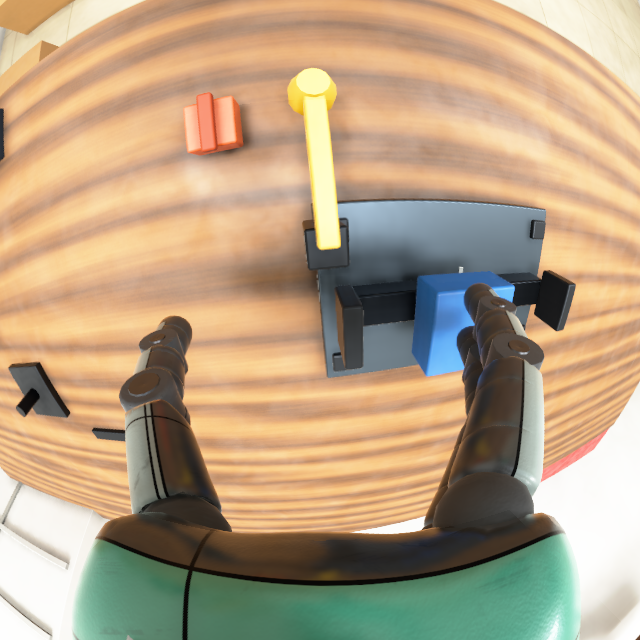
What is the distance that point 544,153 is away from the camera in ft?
0.57

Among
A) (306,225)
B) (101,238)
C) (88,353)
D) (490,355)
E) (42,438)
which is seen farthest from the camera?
(42,438)

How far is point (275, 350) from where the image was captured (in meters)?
0.25

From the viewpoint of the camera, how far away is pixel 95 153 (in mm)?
148

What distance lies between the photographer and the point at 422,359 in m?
0.18

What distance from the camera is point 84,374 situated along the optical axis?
0.24 metres

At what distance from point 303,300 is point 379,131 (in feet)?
0.48

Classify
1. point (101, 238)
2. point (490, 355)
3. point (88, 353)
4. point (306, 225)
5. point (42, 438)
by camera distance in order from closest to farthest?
1. point (490, 355)
2. point (306, 225)
3. point (101, 238)
4. point (88, 353)
5. point (42, 438)

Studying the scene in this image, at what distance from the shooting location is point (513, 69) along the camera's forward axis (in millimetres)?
136

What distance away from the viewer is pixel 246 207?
0.621 feet

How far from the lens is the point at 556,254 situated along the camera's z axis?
22.6cm

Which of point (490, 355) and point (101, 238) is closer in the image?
point (490, 355)

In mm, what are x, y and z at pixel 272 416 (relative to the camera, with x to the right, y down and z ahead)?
(-51, 104, 288)

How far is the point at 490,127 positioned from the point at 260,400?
0.34 m

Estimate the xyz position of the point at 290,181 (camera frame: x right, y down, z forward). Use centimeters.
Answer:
(-2.1, -9.9, 18.4)

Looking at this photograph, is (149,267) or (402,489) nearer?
(149,267)

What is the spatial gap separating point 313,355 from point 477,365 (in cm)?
17.0

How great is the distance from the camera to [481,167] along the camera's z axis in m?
0.18

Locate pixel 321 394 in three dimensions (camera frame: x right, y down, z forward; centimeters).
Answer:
(0.2, 7.6, 27.8)

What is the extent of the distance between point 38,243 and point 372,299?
1.057 feet

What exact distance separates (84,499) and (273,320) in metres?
0.72

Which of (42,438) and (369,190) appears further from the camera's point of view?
(42,438)

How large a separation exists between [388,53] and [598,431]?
1.03m
